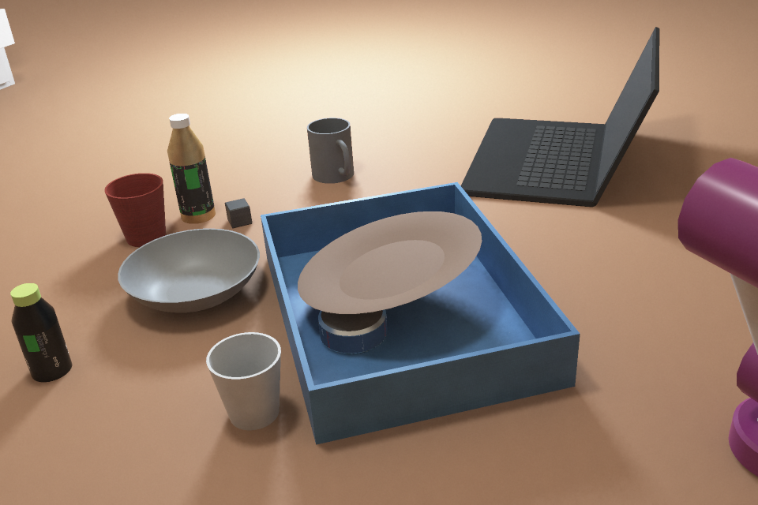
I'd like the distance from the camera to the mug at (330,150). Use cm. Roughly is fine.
about 135 centimetres
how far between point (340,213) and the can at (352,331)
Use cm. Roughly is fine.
about 26 centimetres
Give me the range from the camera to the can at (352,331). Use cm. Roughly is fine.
about 94 centimetres
